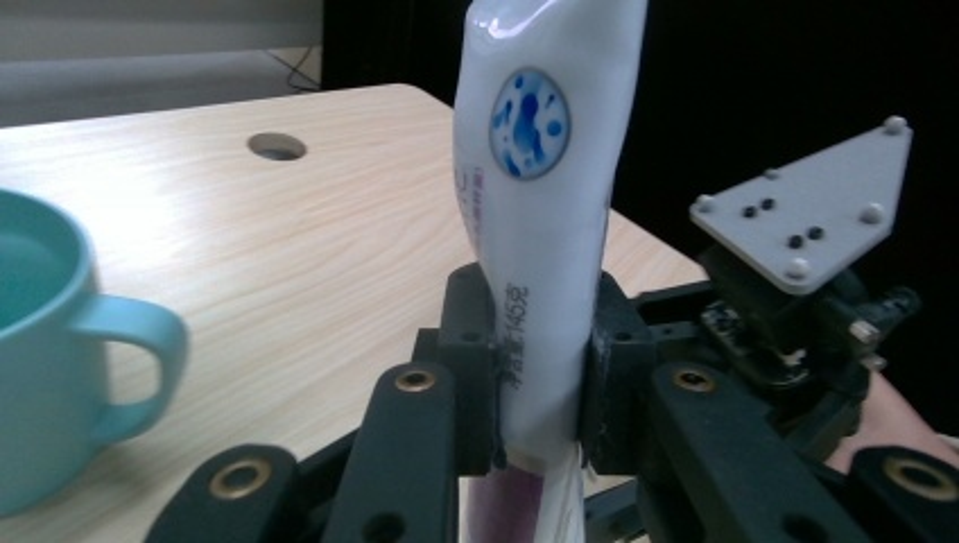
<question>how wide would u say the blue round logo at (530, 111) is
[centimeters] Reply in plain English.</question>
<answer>To grasp the blue round logo at (530, 111), the gripper must open about 1.1 cm.</answer>
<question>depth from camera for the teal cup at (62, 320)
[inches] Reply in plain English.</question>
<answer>The teal cup at (62, 320) lies at roughly 6.0 in from the camera.</answer>
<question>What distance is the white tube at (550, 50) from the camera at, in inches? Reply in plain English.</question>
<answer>Seen from the camera, the white tube at (550, 50) lies at a depth of 2.5 in.</answer>
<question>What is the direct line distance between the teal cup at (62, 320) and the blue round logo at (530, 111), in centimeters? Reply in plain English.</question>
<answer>As the crow flies, the teal cup at (62, 320) to the blue round logo at (530, 111) is 16.7 cm.</answer>
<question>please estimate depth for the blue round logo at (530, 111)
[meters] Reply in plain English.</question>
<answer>The distance from the camera to the blue round logo at (530, 111) is 0.067 m.</answer>
